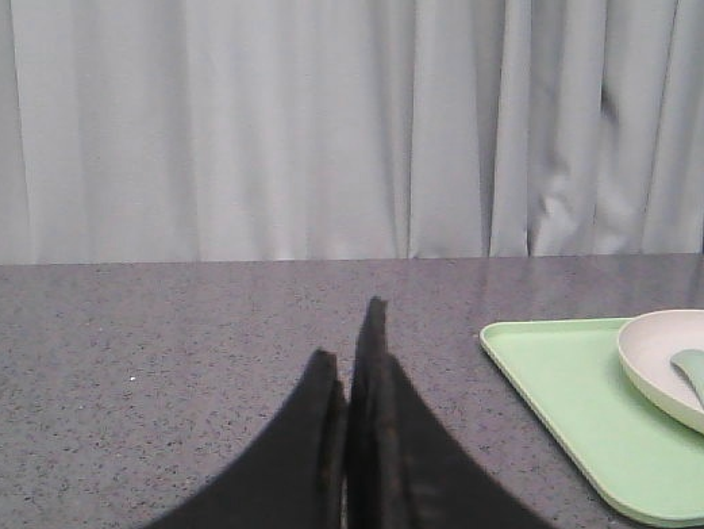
Need depth of the surface at (674,226) from the camera. Reply in plain English.
In this image, the depth of the surface at (674,226) is roughly 35.7 in.
Which sits further from the lens, the light-green tray located at (577,387) or the surface at (172,135)? Reply in plain English.
Of the two, the surface at (172,135) and the light-green tray located at (577,387), the farther is the surface at (172,135).
Of the surface at (156,12) and the grey-green spoon located at (701,378), which lies nearer to the camera? Reply in plain English.
Of the surface at (156,12) and the grey-green spoon located at (701,378), nearest the camera position is the grey-green spoon located at (701,378).
